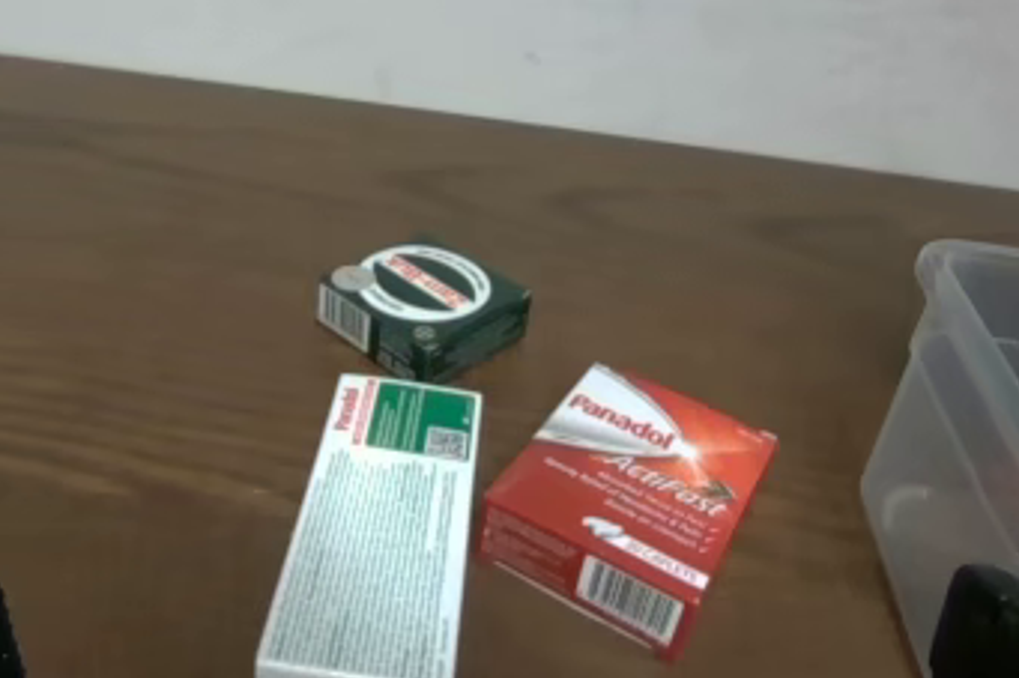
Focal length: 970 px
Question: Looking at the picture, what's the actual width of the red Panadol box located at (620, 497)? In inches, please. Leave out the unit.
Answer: 2.7

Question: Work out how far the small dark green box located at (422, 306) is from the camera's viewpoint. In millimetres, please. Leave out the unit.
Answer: 381

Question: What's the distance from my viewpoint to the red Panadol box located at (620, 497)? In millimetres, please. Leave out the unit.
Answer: 301

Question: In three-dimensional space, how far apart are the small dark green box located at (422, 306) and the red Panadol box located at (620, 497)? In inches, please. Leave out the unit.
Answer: 4.6

